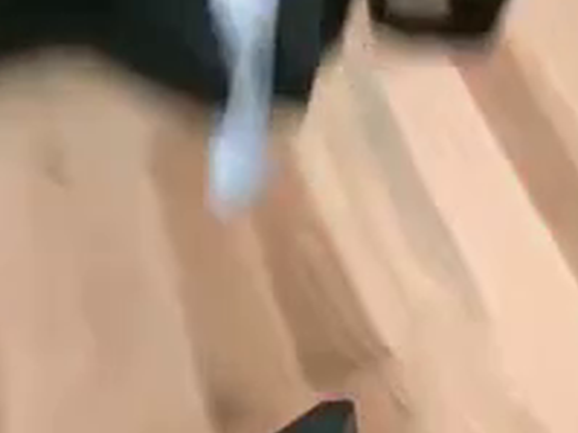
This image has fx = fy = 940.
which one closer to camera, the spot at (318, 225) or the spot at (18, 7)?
spot at (18, 7)
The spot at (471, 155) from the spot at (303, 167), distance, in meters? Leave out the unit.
0.088
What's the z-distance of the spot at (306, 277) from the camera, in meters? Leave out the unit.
0.457
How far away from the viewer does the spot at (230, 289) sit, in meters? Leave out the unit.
0.464
